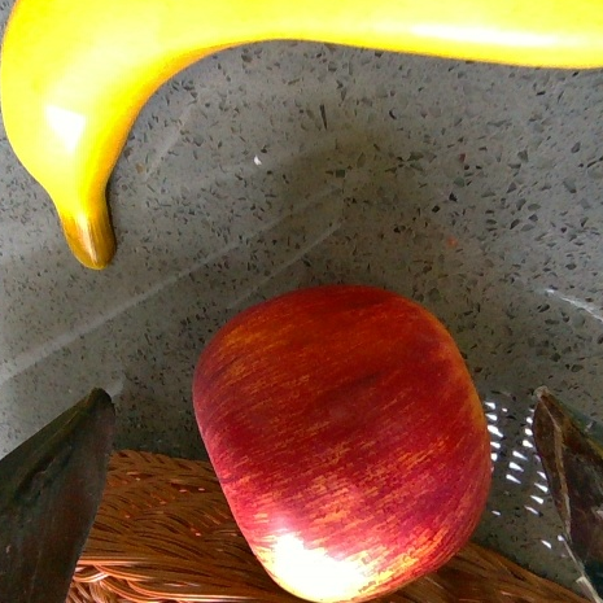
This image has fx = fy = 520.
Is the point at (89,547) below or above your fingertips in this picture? below
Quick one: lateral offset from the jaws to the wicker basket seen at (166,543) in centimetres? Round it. left: 4
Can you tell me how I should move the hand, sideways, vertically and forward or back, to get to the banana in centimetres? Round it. left: 5, then up: 6, then forward: 6
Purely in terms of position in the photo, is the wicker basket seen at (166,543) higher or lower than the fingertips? lower
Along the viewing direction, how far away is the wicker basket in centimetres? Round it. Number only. 14
